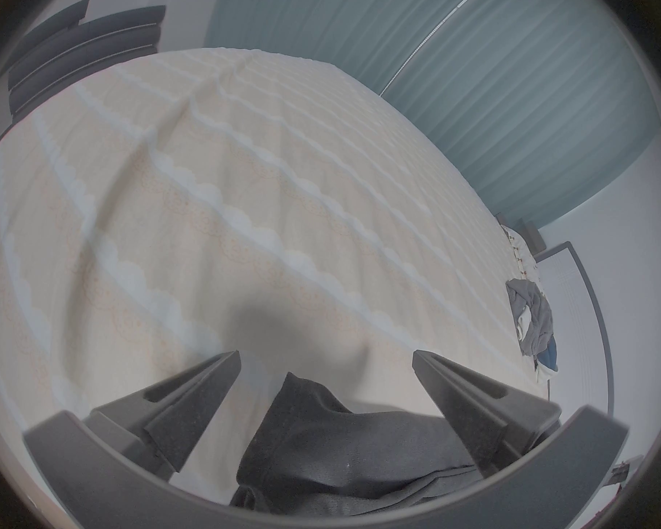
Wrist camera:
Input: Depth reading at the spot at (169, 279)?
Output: Maybe 3.4 inches.
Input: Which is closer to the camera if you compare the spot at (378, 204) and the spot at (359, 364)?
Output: Pretty sure it's the spot at (359, 364).
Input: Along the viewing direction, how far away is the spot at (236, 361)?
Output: Roughly 3.4 inches from the viewpoint.
